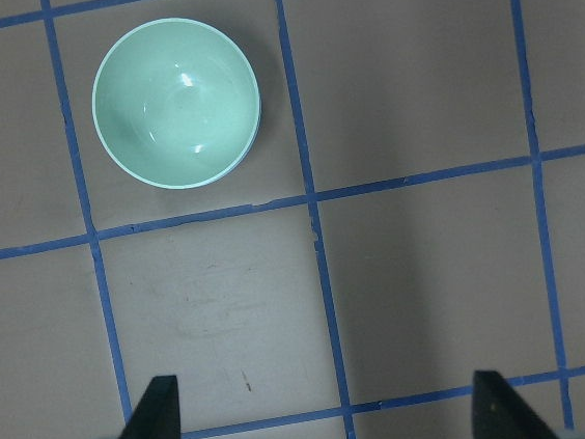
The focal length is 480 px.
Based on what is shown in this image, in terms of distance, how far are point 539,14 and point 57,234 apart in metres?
0.561

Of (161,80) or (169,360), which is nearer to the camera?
(161,80)

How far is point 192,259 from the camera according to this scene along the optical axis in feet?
1.715

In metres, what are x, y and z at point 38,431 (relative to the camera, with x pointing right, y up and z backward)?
(-0.287, -0.239, -0.542)

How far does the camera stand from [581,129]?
50.9cm

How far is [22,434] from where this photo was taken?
0.542 m

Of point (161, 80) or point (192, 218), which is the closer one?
point (161, 80)

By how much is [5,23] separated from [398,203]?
1.503 ft

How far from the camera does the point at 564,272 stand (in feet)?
1.719

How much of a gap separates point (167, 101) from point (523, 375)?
0.484 meters

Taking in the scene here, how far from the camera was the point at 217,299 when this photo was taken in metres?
0.527

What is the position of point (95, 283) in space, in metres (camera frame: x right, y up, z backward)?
(-0.215, -0.070, -0.525)

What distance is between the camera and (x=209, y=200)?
51.7cm

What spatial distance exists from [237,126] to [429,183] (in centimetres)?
21.2

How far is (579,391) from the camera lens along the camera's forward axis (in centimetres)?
53.7

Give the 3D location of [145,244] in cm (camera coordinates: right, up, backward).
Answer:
(-16.0, -2.7, -52.1)

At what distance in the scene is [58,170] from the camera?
0.513 m

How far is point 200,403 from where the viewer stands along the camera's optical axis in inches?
21.20

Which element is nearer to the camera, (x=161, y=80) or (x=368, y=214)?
(x=161, y=80)

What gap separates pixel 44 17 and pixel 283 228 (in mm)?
337

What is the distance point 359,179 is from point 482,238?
5.80 inches
